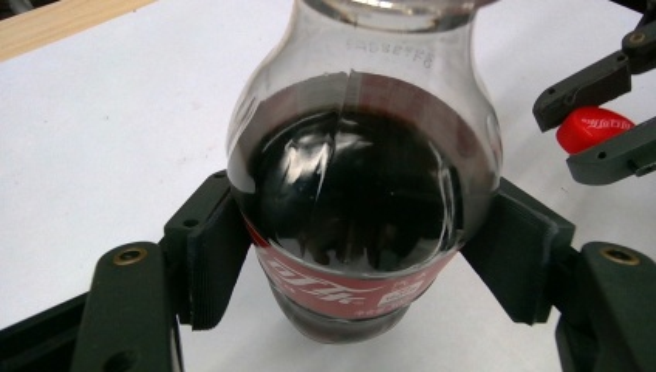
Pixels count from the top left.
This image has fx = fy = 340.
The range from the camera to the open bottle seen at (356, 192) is 6.8 centimetres.
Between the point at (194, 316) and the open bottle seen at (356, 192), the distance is 4.7 centimetres.
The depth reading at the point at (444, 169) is 7.3 centimetres.
